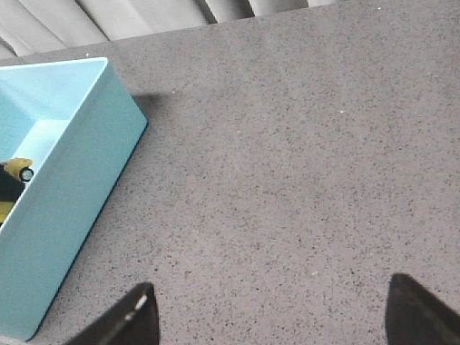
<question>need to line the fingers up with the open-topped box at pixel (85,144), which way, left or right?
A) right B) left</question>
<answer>B) left</answer>
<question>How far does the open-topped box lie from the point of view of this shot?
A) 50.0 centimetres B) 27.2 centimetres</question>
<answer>A) 50.0 centimetres</answer>
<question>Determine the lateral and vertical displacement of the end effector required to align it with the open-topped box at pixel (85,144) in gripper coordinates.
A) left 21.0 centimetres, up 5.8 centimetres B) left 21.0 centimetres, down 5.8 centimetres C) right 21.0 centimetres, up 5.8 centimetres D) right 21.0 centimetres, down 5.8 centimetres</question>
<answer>B) left 21.0 centimetres, down 5.8 centimetres</answer>
